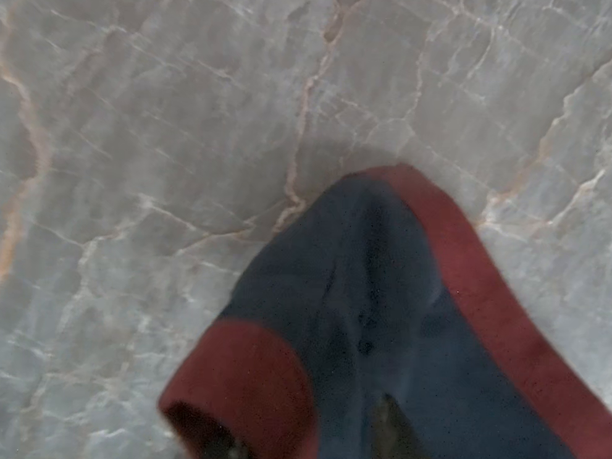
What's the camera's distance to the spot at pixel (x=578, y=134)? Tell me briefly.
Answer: 0.136 meters, roughly.
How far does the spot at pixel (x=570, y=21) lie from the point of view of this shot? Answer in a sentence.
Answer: The depth is 0.133 meters.
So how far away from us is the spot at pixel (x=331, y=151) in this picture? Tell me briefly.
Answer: Depth: 0.143 meters.
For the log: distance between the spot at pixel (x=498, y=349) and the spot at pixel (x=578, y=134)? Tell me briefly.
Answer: 0.073 meters
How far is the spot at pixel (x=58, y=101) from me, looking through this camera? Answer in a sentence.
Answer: The camera is 0.151 meters from the spot at pixel (x=58, y=101).
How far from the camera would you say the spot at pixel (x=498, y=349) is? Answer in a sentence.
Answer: I'd estimate 0.138 meters.
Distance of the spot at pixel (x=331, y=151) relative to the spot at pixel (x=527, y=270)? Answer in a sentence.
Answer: It comes to 0.076 meters.
